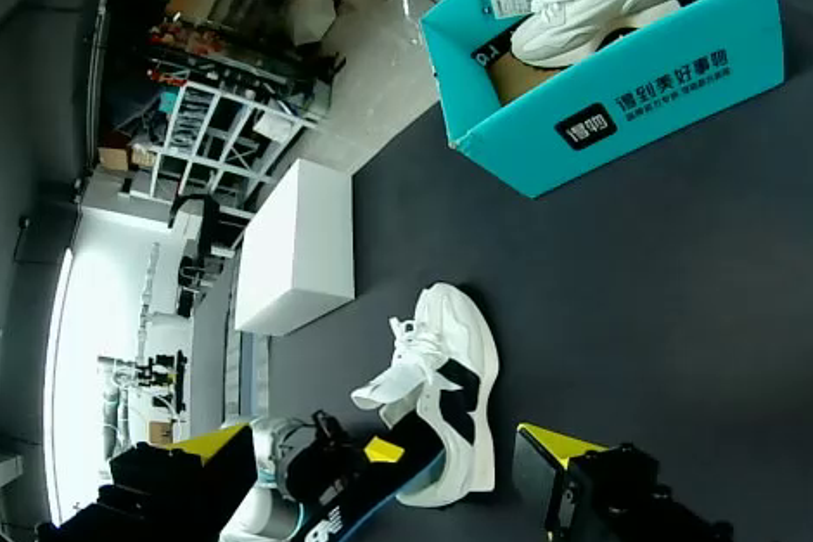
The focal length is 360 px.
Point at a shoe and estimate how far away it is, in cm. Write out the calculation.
Pixel: (441, 373)
Opposite edges: (386, 422), (498, 371)
Size in the image = √((498 − 386)² + (422 − 371)²) = 123 px
Actual size ≈ 15.2 cm
Distance = focal length × actual size / size in the image = 360 × 15.2 / 123 = 44.5 cm
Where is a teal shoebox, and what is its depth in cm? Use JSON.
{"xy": [592, 115], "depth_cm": 27.9}
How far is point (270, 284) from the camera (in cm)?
73.2
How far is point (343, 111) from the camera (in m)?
2.849
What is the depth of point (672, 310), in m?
0.277
